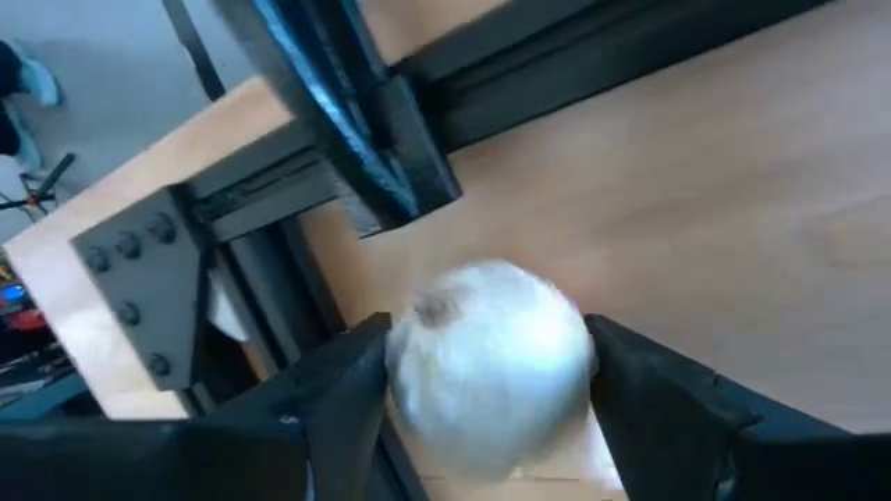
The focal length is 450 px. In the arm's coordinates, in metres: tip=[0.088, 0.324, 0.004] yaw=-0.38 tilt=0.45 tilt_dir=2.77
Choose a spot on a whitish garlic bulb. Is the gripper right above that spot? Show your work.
Whitish garlic bulb: at (490, 356)
Going straight down, the gripper lands at: (491, 333)
Offset right in the picture: about 0.009 m
Offset up in the picture: about 0.010 m (measured in the arm's xy plane; from this camera angle, the point appears below the landing spot)
Picture right, in the arm's axes = (cos(yaw), sin(yaw)) = (cos(-0.38), sin(-0.38)) = (0.929, -0.371)
Picture up, in the arm's axes = (-sin(yaw), cos(yaw)) = (0.371, 0.929)
Move = offset right * picture right + offset up * picture up = 0.009 * (0.929, -0.371) + 0.010 * (0.371, 0.929) = (0.012, 0.006) m
Target = tip + move = (0.088, 0.324) + (0.012, 0.006) = (0.100, 0.330) m
Distance to move = sqrt(0.012^2 + 0.006^2) = 0.013 m
Lined up (within 0.02 m)? 0.013 < 0.02, so yes
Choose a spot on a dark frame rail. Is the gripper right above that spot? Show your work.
Dark frame rail: at (354, 113)
Going straight down, the gripper lands at: (491, 333)
Offset right in the picture: about -0.020 m
Offset up in the picture: about 0.052 m
Picture right, in the arm's axes = (cos(yaw), sin(yaw)) = (cos(-0.38), sin(-0.38)) = (0.929, -0.371)
Picture up, in the arm's axes = (-sin(yaw), cos(yaw)) = (0.371, 0.929)
Move = offset right * picture right + offset up * picture up = -0.020 * (0.929, -0.371) + 0.052 * (0.371, 0.929) = (0.001, 0.056) m
Target = tip + move = (0.088, 0.324) + (0.001, 0.056) = (0.089, 0.380) m
Distance to move = sqrt(0.001^2 + 0.056^2) = 0.056 m
Lined up (within 0.02 m)? 0.056 >= 0.02, so no
